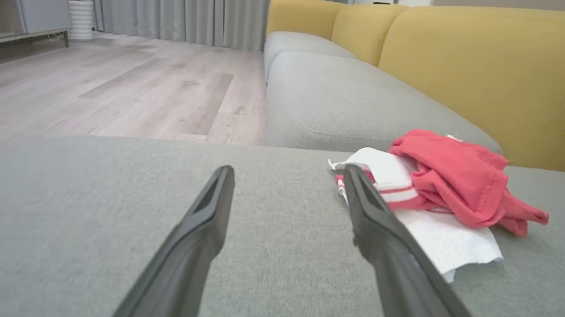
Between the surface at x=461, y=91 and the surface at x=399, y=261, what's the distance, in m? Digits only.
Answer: 1.034
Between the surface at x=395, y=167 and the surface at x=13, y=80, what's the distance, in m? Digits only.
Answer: 2.071
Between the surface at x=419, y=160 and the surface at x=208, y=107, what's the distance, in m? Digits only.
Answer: 1.378
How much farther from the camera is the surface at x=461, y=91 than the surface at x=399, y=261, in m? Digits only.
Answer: 0.832
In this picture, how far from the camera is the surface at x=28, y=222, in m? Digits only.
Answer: 0.235
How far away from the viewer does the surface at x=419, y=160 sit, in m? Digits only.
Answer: 0.325
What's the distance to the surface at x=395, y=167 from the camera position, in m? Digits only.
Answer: 0.322
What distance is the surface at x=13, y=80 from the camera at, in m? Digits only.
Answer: 1.517
